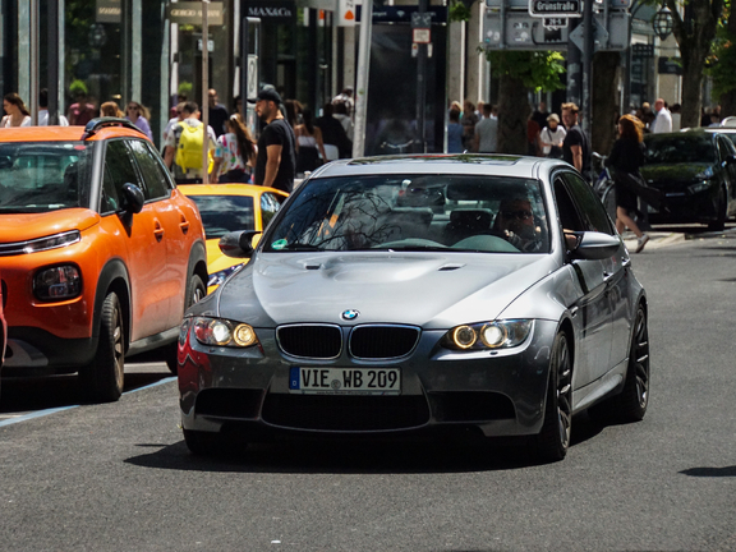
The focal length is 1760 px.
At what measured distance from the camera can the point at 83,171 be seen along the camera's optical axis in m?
10.9

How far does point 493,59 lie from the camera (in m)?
32.0

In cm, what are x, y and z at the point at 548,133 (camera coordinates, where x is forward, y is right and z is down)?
(3328, 342, -269)

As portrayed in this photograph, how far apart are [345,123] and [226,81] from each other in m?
6.66

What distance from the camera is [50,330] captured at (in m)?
10.0

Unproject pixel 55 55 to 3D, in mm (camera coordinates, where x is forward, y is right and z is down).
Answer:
(18125, -3216, -2269)

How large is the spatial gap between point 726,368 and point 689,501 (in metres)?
4.98

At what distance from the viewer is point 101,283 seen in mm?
10297

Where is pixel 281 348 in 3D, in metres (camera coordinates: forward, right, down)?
(7.66, -0.38, 0.31)

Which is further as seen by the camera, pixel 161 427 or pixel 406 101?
pixel 406 101

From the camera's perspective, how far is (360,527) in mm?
6598

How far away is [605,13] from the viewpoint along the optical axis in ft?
79.0

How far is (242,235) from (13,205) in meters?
2.24

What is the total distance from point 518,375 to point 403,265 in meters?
0.89

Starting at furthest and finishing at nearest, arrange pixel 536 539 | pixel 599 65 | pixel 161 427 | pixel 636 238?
pixel 599 65 → pixel 636 238 → pixel 161 427 → pixel 536 539

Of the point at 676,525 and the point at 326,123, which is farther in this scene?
the point at 326,123

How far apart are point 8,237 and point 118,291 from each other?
38.4 inches

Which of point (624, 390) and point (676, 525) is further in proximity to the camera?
point (624, 390)

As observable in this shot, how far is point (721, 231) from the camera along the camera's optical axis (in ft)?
92.9

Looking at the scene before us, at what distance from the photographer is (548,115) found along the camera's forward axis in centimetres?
3722

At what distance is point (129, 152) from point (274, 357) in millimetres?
4423

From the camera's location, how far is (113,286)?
35.0ft

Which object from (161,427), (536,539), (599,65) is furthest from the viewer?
(599,65)
